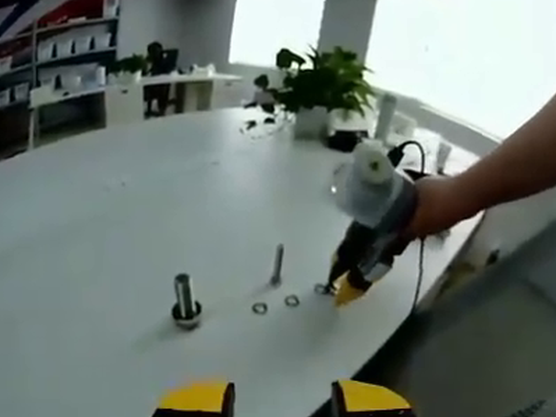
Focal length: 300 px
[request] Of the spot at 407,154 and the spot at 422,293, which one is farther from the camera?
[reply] The spot at 407,154
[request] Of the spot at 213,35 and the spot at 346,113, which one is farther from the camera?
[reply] The spot at 213,35
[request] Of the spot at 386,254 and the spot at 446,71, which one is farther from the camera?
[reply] The spot at 446,71
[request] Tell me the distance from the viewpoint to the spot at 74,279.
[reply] 34.4 centimeters
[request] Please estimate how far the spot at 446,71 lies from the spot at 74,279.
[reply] 279.2 centimeters
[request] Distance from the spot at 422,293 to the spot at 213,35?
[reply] 489.2 centimeters
